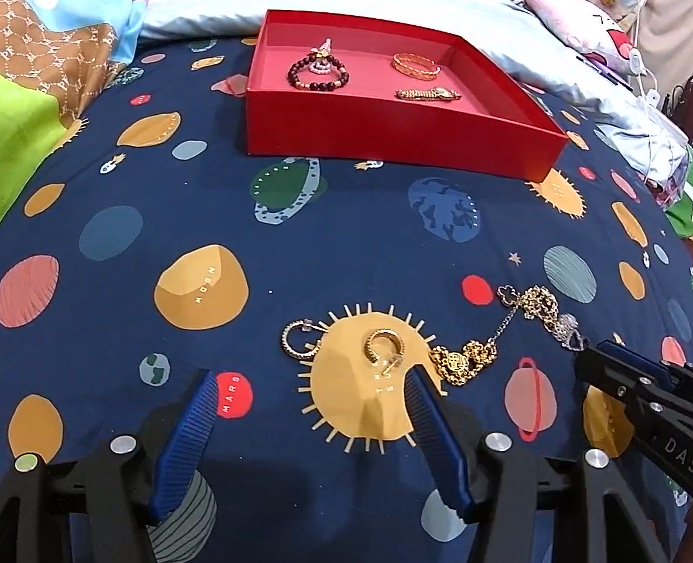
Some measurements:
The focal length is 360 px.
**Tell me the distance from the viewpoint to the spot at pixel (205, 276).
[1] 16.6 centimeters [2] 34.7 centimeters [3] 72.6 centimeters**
1

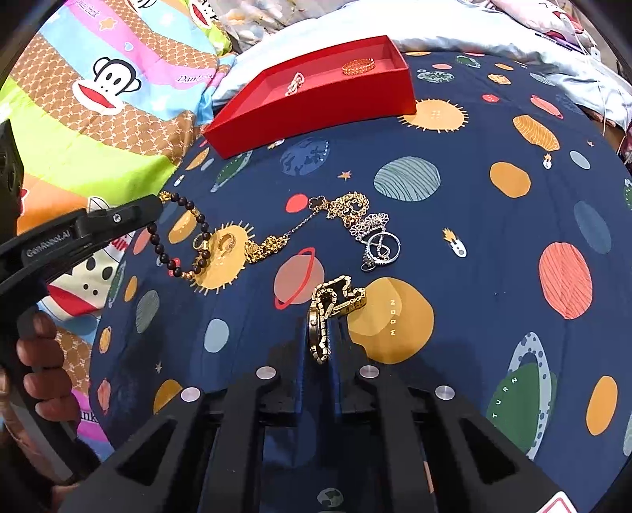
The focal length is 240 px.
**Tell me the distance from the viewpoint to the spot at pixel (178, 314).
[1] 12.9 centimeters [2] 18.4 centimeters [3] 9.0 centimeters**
2

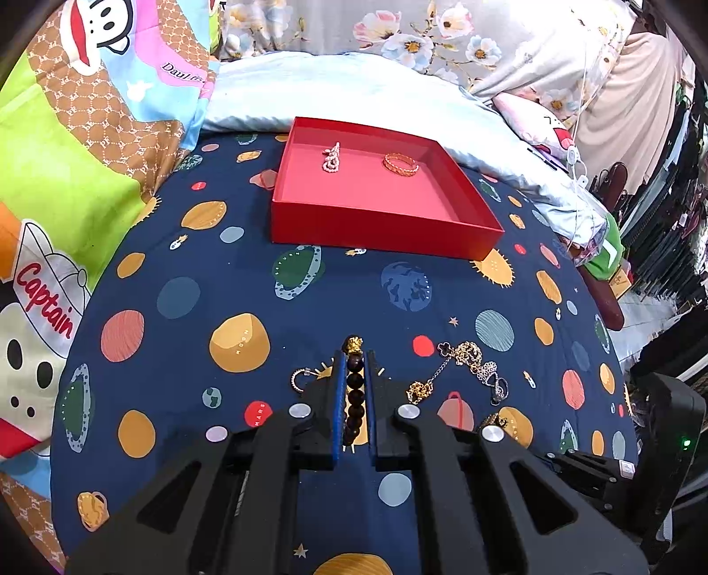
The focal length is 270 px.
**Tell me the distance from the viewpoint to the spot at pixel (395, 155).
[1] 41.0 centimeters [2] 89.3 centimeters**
1

